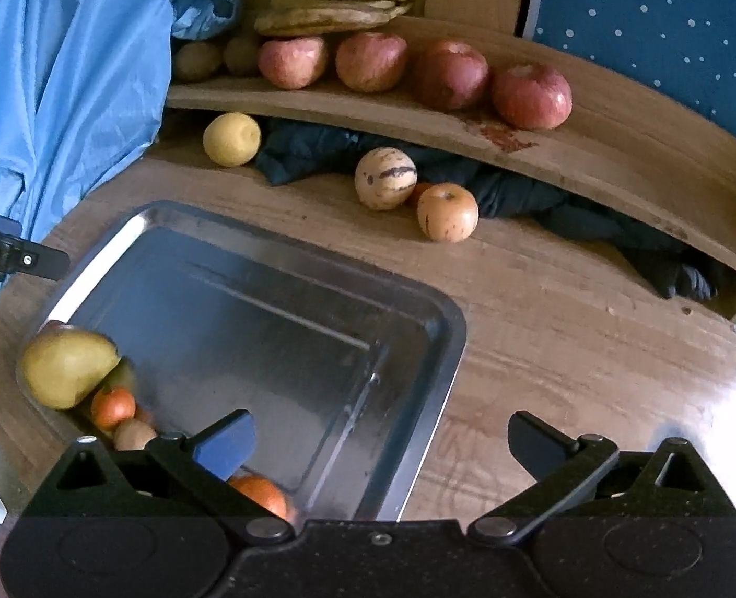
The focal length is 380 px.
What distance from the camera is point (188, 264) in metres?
0.29

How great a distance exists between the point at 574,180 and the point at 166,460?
1.004 ft

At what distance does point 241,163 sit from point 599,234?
1.133ft

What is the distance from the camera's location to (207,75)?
365 mm

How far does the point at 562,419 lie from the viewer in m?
0.22

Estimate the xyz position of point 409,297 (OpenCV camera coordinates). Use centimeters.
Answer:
(2.8, -0.1, 26.0)

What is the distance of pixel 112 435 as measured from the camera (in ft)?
0.63

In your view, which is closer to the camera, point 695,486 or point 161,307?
point 695,486

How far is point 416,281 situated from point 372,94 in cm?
19.4

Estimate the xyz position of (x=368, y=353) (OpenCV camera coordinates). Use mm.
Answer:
(0, 34, 245)

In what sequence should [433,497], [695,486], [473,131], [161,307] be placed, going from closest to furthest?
[695,486]
[433,497]
[161,307]
[473,131]

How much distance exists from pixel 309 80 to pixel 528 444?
1.165 feet

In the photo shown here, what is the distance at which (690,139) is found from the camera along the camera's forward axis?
10.23 inches

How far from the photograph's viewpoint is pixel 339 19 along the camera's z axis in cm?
27.1

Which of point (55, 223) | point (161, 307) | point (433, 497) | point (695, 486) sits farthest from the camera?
point (55, 223)

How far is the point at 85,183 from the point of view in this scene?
35.3cm

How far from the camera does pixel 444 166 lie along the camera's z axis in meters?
0.32

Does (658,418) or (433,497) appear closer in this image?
(433,497)

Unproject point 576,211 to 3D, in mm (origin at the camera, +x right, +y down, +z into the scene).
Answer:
(178, -77, 296)

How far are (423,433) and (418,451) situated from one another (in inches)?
0.42

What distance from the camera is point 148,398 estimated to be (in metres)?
0.22

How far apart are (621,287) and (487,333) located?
14.2 centimetres

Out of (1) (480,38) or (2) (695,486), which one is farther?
(1) (480,38)
